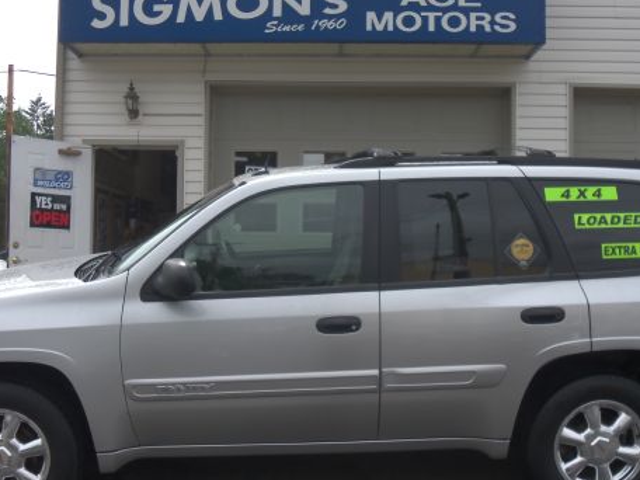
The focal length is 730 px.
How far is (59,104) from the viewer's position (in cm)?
902

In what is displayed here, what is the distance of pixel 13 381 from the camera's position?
369cm

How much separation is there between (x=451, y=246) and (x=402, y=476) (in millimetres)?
1535

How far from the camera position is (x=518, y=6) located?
8.08m

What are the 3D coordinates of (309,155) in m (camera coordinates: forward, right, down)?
(9.44, -0.14, -1.09)

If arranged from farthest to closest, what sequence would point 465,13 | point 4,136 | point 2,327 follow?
point 4,136 > point 465,13 > point 2,327

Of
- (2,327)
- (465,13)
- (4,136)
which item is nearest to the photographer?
(2,327)

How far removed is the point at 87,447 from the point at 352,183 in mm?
1976

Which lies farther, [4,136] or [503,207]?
[4,136]

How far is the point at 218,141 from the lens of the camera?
9.46 meters

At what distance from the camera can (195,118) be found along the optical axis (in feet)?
29.7

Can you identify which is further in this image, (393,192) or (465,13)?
(465,13)

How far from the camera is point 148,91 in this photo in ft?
29.6

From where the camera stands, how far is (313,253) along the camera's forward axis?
12.6 ft

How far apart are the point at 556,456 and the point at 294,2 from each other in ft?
19.4

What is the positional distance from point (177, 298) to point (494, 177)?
1.82 meters

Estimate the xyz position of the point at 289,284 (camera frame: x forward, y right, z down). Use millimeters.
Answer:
(3760, -155, 227)

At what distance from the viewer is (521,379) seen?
148 inches

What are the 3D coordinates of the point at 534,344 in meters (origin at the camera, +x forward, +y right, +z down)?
(3.74, 1.09, 0.53)

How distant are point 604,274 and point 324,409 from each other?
1629mm

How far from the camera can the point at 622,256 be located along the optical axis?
12.9 feet

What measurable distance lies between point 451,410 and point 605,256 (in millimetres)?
1168
